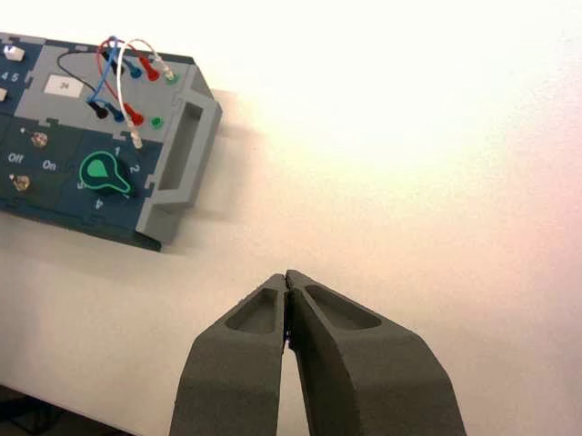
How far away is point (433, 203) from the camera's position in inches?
18.14

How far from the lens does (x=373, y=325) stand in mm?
93

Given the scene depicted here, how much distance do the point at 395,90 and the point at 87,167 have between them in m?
0.378

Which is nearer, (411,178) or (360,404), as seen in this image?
(360,404)

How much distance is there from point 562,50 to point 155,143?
0.507 meters

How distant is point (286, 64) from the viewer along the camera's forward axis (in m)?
0.523

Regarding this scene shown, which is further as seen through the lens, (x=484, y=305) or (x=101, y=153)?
(x=484, y=305)

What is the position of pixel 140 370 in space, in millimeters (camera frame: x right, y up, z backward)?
(-175, -177, -438)

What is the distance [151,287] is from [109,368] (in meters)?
0.104

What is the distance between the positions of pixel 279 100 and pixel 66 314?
0.385 meters

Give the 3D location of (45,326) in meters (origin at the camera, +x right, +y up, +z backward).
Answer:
(-0.306, -0.135, -0.458)

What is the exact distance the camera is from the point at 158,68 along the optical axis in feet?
1.431

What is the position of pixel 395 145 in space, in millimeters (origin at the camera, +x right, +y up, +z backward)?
(126, 89, -482)

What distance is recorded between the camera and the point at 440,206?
0.459 metres

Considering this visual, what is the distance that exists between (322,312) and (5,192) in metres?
0.458

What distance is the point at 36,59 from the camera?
0.453 metres

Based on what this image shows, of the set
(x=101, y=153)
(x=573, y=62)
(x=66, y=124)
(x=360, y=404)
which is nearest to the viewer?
(x=360, y=404)

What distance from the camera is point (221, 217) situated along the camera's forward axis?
1.562 feet

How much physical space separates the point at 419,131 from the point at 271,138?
0.183 m

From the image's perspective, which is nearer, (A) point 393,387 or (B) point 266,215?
(A) point 393,387

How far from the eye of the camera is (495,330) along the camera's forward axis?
1.384ft

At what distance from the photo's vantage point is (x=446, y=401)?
0.073 meters

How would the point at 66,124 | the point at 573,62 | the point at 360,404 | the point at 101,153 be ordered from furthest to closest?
the point at 573,62
the point at 66,124
the point at 101,153
the point at 360,404
